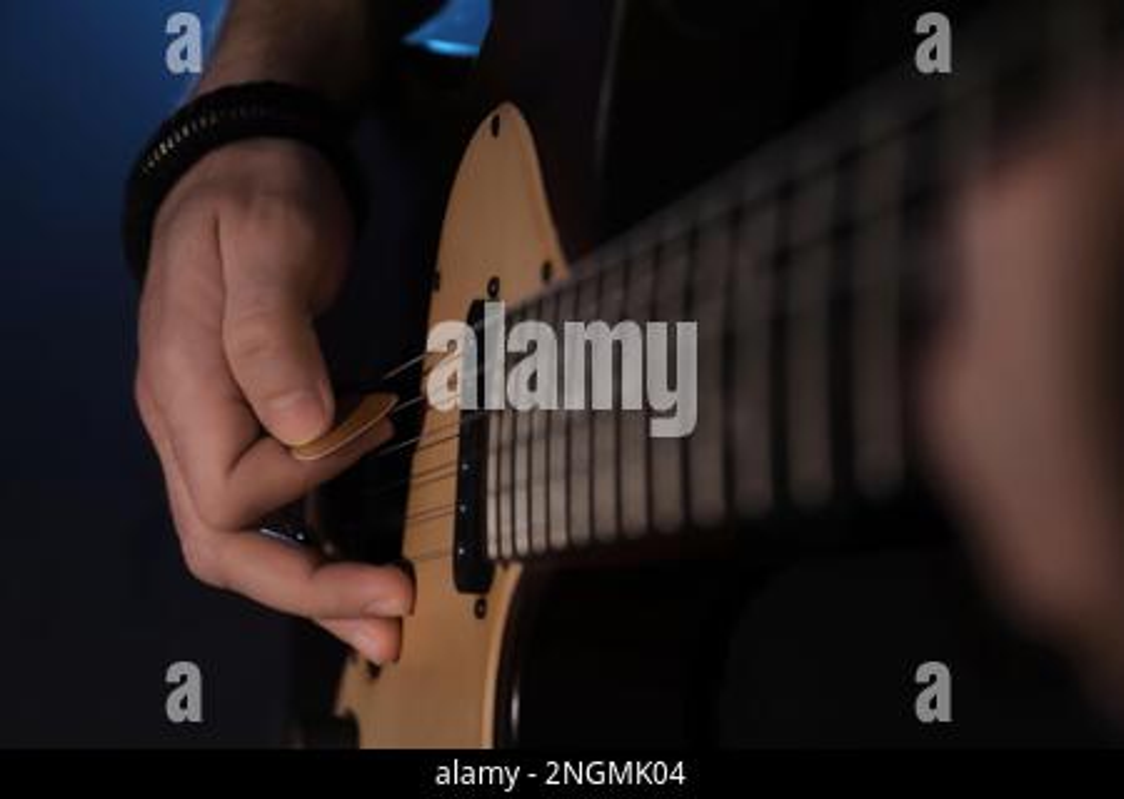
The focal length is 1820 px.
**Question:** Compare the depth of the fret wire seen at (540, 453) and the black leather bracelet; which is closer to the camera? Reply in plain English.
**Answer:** Pretty sure it's the fret wire.

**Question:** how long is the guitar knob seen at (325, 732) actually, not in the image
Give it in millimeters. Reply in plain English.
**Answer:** Approximately 19 mm.

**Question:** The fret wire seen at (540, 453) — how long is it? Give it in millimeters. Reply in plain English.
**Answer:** That's around 52 mm.

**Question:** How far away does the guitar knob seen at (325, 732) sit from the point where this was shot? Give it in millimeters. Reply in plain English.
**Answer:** 509 mm from the camera.

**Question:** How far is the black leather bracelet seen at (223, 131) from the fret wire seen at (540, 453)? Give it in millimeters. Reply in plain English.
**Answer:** Around 166 mm.

